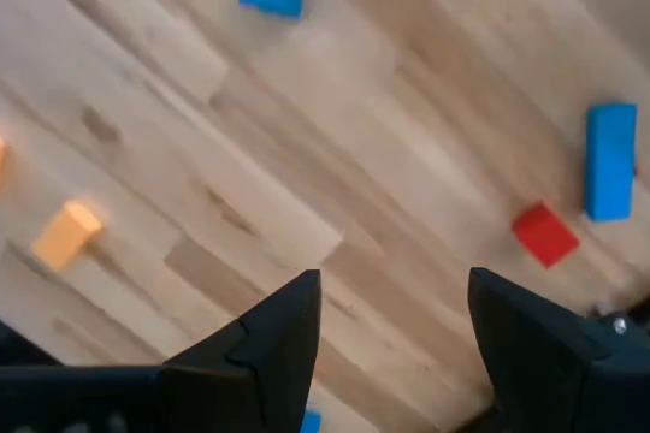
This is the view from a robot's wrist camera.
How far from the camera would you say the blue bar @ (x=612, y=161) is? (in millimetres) Approx. 258 mm
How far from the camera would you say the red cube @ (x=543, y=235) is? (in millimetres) Approx. 276 mm
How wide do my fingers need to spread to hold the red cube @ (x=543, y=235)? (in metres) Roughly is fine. Approx. 0.04 m
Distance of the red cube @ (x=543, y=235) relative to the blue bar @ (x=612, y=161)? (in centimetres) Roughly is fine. Approx. 6 cm
